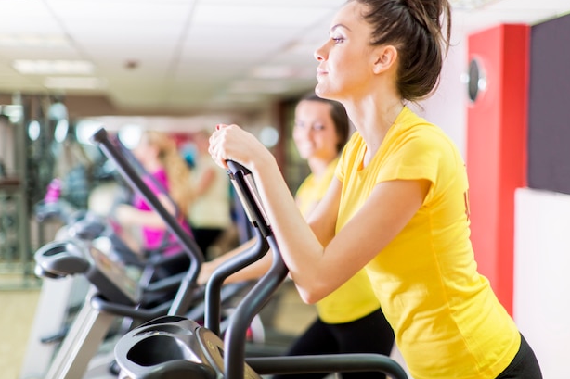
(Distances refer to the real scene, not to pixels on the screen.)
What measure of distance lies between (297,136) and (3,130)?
3.40 feet

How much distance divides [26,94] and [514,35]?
159 cm

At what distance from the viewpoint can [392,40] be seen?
124 cm

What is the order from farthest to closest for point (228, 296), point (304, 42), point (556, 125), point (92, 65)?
point (92, 65) > point (304, 42) > point (228, 296) > point (556, 125)

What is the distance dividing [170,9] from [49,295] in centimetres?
170

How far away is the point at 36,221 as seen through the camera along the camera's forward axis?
326 centimetres

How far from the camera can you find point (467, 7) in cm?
178

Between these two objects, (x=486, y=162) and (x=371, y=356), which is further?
(x=486, y=162)

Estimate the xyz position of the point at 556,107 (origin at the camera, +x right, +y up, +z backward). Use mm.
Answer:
(681, 205, -1638)

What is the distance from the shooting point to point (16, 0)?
239 centimetres

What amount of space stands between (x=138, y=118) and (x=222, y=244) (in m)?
8.74

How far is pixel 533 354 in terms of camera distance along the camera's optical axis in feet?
4.42

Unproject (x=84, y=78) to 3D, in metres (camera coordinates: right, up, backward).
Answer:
(-2.20, 1.23, -7.20)

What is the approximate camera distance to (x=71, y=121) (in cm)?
574

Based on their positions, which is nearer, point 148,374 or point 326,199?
point 148,374

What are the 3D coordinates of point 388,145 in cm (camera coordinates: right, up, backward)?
(19, 8, -122)

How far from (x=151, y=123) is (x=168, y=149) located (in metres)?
10.6

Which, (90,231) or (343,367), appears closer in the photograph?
(343,367)

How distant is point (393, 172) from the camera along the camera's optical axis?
1130mm

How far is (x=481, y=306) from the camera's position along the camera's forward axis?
1.29 m

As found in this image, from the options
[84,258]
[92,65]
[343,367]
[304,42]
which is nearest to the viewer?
[343,367]

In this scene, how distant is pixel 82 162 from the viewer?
6401 millimetres

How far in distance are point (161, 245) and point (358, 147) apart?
2941 mm
